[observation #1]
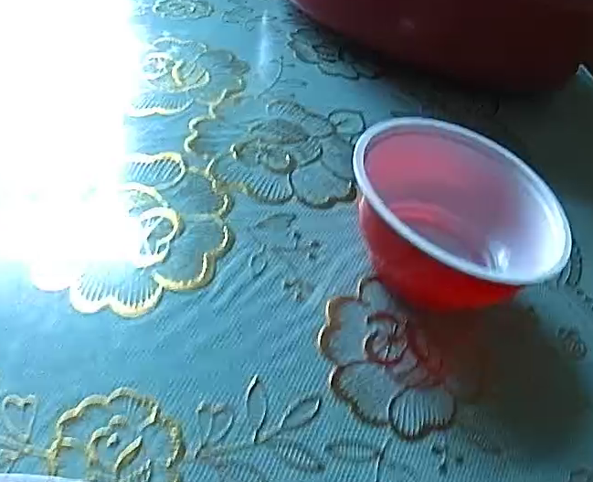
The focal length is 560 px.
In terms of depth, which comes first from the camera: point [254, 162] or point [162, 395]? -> Point [162, 395], by the look of it.
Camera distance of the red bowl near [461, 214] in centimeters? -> It's about 31.7 cm away.
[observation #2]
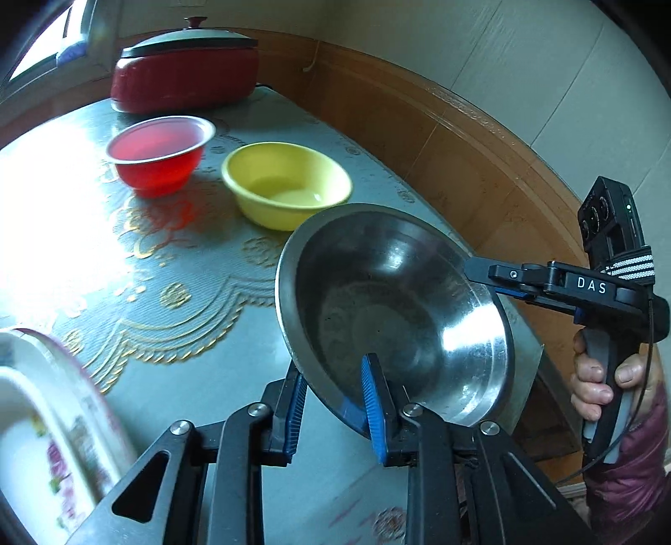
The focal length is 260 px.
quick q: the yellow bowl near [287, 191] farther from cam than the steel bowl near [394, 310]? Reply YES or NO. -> YES
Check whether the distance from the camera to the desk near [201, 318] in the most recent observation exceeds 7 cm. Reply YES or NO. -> YES
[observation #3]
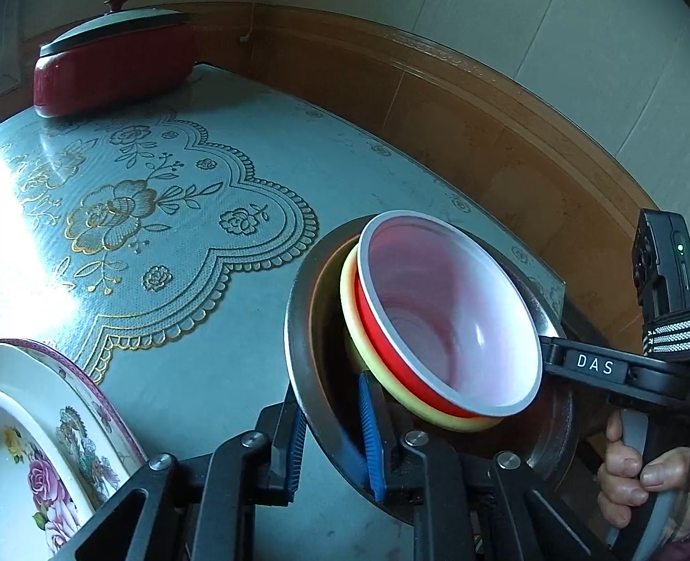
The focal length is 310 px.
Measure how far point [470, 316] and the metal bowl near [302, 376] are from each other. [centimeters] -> Best guess: 12.1 cm.
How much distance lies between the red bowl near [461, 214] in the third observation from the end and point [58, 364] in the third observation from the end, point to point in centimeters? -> Estimated: 22.9 cm.
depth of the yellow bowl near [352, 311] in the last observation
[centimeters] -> I'd say 11.9 cm.
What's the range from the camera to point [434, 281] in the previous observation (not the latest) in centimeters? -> About 19.6 cm.
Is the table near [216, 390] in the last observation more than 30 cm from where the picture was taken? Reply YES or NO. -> NO
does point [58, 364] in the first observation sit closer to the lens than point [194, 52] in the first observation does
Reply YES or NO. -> YES
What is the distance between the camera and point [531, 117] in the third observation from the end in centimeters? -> That's 48.0 cm.
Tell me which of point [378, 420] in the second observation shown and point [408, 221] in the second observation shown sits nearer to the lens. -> Point [378, 420] in the second observation shown is nearer the lens.
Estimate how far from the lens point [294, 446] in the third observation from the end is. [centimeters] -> Depth: 21.4 cm.
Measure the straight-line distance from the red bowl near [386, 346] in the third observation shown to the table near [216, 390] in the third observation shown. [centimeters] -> It comes to 9.5 cm.
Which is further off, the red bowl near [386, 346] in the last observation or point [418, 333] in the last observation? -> Point [418, 333] in the last observation is more distant.
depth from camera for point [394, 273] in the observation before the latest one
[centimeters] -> That's 19.7 cm.
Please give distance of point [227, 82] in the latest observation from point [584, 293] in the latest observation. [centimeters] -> Close to 119.2 cm.
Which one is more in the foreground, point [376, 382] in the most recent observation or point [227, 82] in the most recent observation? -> That would be point [376, 382] in the most recent observation.
